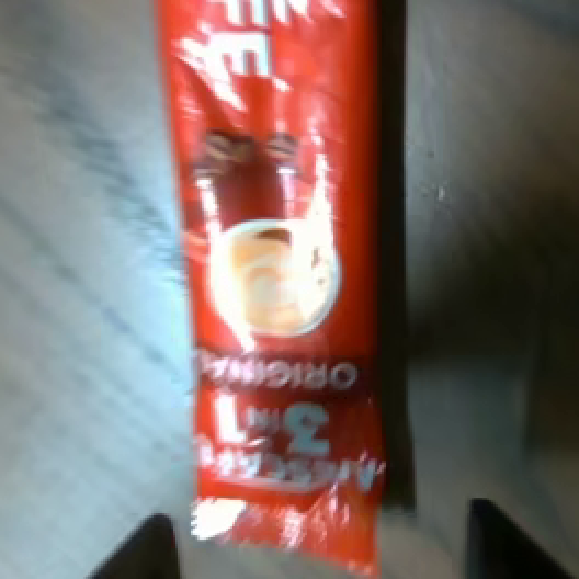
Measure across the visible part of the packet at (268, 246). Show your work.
Physical span ≈ 2.7 cm
Endpoints: (185, 248), (373, 244)
Span in the image = √((373 - 185)² + (248 - 244)²) = 188 px
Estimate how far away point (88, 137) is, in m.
0.110
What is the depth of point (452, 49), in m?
0.089
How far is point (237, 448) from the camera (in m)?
0.111
